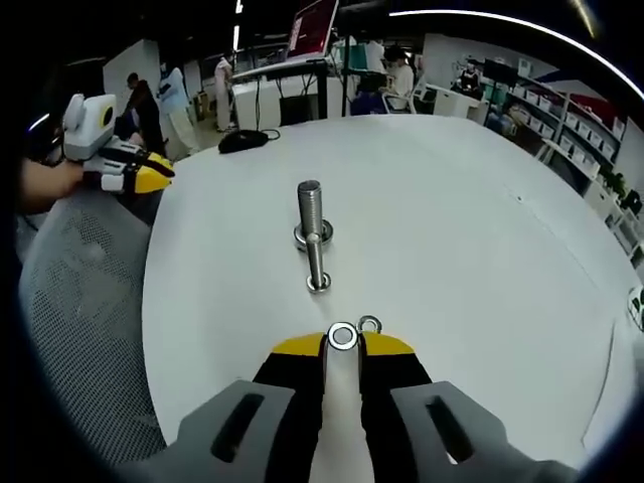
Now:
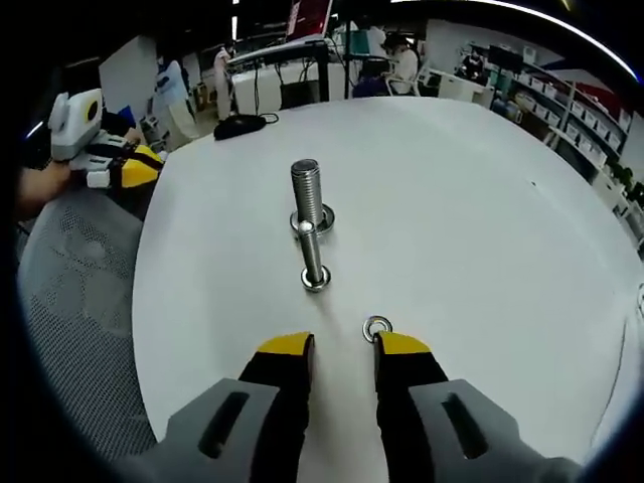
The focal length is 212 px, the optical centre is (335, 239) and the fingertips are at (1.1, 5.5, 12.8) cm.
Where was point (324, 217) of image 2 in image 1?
[324, 231]
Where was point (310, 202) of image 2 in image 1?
[312, 218]
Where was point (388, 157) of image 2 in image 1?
[383, 176]
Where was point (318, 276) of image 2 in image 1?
[320, 281]
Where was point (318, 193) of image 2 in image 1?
[320, 210]
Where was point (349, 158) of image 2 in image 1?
[347, 176]
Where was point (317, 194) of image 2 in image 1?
[319, 211]
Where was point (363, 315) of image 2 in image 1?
[357, 314]
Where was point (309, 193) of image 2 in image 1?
[312, 210]
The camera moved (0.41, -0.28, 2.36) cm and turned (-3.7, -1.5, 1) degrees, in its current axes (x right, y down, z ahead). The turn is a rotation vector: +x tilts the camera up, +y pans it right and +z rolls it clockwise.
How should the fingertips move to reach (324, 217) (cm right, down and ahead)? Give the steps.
In image 1: (324, 231)
Lens distortion: small
Without the rotation = (324, 231) rotated by (3.7, 1.5, -1) degrees = (329, 217)
Disparity in x = 329 - 324 = 5 px, too small to triangulate
Depth ≈ 16.8 cm
Right of the camera = (x - centre x) * depth / focal length = (324 - 335) * 16.8 / 212 = -0.9 cm
Down from the camera = (y - centre y) * depth / focal length = (217 - 239) * 16.8 / 212 = -1.7 cm
From the fingertips = (right, down, depth) - fingertips = (-0.9, -1.7, 16.8) - (1.1, 5.5, 12.8) = (-2.0, -7.2, 4.0) cm
Would closing now pinch that exact spot? no
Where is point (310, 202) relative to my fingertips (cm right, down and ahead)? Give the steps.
In image 1: (312, 218)
Lens distortion: small
Without the rotation = (312, 218) rotated by (3.7, 1.5, -1) degrees = (317, 204)
Disparity in x = 317 - 310 = 7 px, too small to triangulate
Depth ≈ 14.7 cm
Right of the camera = (x - centre x) * depth / focal length = (310 - 335) * 14.7 / 212 = -1.7 cm
Down from the camera = (y - centre y) * depth / focal length = (202 - 239) * 14.7 / 212 = -2.6 cm
From the fingertips = (right, down, depth) - fingertips = (-1.7, -2.6, 14.7) - (1.1, 5.5, 12.8) = (-2.8, -8.1, 1.9) cm
Would closing now pinch that exact spot? no
